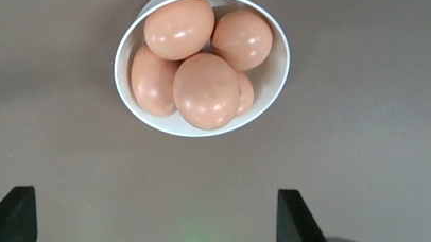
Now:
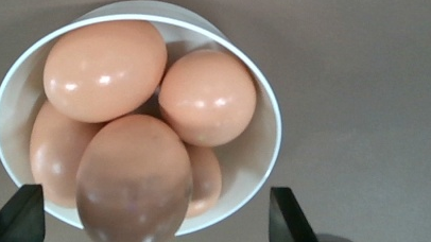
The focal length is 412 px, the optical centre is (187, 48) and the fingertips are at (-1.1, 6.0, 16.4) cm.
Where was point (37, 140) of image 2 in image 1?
[137, 75]
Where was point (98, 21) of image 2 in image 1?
[173, 0]
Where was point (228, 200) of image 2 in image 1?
[258, 105]
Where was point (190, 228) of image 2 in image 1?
[234, 126]
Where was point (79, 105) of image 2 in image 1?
[168, 51]
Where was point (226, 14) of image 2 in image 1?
out of view
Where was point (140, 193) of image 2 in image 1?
[214, 95]
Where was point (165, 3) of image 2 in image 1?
out of view
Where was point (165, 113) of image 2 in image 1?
[218, 50]
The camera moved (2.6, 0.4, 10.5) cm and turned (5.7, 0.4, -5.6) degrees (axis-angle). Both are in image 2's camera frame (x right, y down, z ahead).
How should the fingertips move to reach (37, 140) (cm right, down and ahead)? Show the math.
Match in image 1: (137, 75)
Lens distortion: small
Without the rotation = (137, 75) rotated by (-5.7, -0.4, 5.6) degrees = (129, 111)
Disparity in x = 129 - 37 = 92 px
Pixels from centre = 129 - 187 = -58 px
Depth = (focal length * move right - pixels from centre * move ahead) / disparity = (412 * 2.6 - (-58) * 10.5) / 92 = (1071.2 - (-609)) / 92 = 1680.2 / 92 = 18.3 cm
Right of the camera = (x - centre x) * depth / focal length = (37 - 187) * 18.3 / 412 = -6.7 cm
Down from the camera = (y - centre y) * depth / focal length = (140 - 48) * 18.3 / 412 = 4.1 cm
From the fingertips = (right, down, depth) - fingertips = (-6.7, 4.1, 18.3) - (-1.1, 6.0, 16.4) = (-5.6, -1.9, 1.9) cm
Between the fingers? no
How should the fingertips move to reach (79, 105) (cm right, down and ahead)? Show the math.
Match in image 1: (168, 51)
Lens distortion: small
Without the rotation = (168, 51) rotated by (-5.7, -0.4, 5.6) degrees = (163, 90)
Disparity in x = 163 - 79 = 84 px
Pixels from centre = 163 - 187 = -24 px
Depth = (focal length * move right - pixels from centre * move ahead) / disparity = (412 * 2.6 - (-24) * 10.5) / 84 = (1071.2 - (-252)) / 84 = 1323.2 / 84 = 15.8 cm
Right of the camera = (x - centre x) * depth / focal length = (79 - 187) * 15.8 / 412 = -4.1 cm
Down from the camera = (y - centre y) * depth / focal length = (105 - 48) * 15.8 / 412 = 2.2 cm
From the fingertips = (right, down, depth) - fingertips = (-4.1, 2.2, 15.8) - (-1.1, 6.0, 16.4) = (-3.0, -3.8, -0.6) cm
Between the fingers? no
